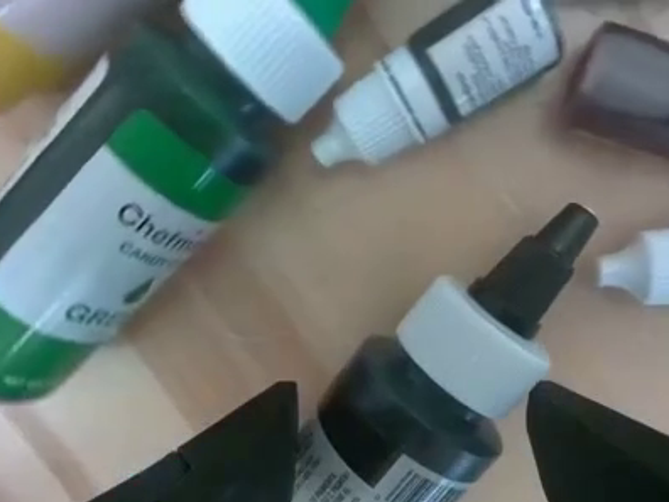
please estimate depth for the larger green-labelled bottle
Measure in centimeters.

About 9.0 cm

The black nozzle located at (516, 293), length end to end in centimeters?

About 2.7 cm

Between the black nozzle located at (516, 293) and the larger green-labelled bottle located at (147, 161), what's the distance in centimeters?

About 6.7 cm

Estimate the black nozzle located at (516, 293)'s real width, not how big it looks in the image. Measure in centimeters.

About 1.1 cm

